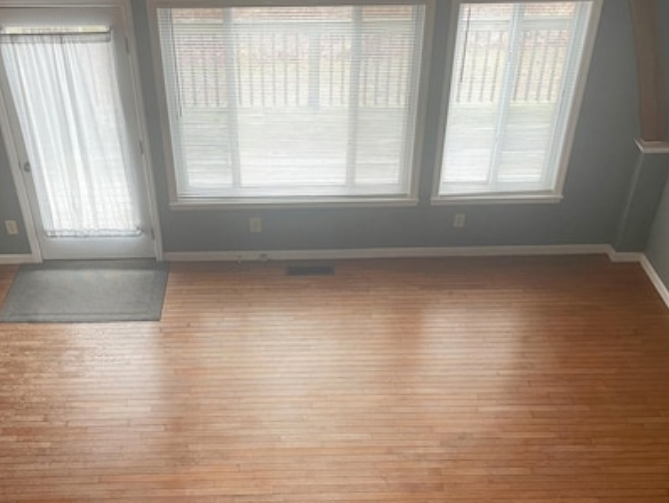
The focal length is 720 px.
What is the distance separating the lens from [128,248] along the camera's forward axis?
19.4ft

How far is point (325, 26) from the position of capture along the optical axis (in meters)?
5.14

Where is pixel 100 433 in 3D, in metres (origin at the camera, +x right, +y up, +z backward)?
(-1.44, -1.12, -4.29)

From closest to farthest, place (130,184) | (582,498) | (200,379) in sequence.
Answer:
(582,498), (200,379), (130,184)

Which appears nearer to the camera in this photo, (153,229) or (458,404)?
(458,404)

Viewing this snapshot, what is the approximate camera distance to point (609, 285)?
19.2ft

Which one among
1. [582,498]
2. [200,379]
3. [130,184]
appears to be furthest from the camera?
[130,184]

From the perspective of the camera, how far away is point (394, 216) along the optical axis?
5.92 m

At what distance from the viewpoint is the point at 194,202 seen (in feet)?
18.8

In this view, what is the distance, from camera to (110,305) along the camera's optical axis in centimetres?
542

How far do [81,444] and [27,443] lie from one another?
33 centimetres

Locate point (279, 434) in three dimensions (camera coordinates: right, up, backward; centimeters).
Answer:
(-33, -112, -433)

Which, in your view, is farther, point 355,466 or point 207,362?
point 207,362

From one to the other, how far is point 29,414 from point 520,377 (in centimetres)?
321

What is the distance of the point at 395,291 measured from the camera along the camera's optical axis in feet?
18.6

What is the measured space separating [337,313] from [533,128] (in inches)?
80.6

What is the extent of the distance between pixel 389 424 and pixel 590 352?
163cm

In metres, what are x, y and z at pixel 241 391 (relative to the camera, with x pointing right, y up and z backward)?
(-0.61, -0.92, -4.67)

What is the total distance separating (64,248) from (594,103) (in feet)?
14.1

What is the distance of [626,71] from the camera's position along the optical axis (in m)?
5.47

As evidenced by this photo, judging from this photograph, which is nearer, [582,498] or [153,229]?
[582,498]

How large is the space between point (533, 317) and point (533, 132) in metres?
1.41

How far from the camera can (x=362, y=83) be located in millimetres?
5373
